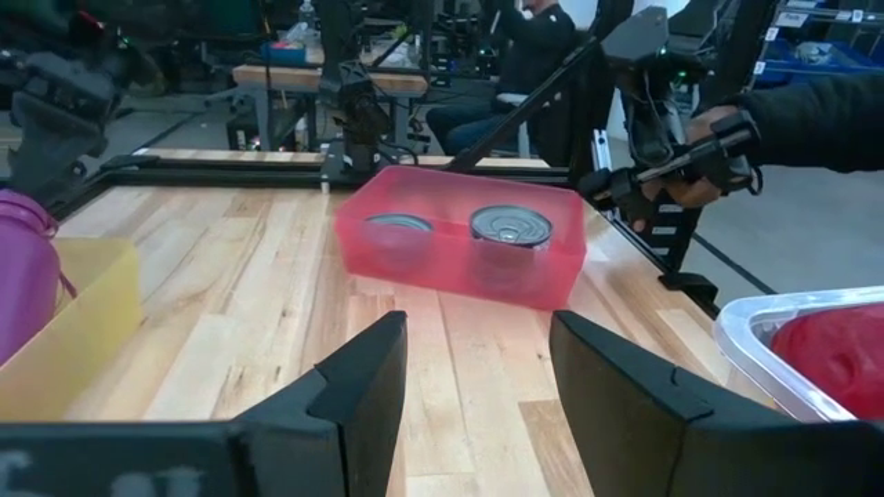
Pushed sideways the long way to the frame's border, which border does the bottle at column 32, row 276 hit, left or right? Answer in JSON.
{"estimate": "right"}
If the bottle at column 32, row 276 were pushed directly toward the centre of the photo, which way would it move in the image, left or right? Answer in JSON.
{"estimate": "right"}
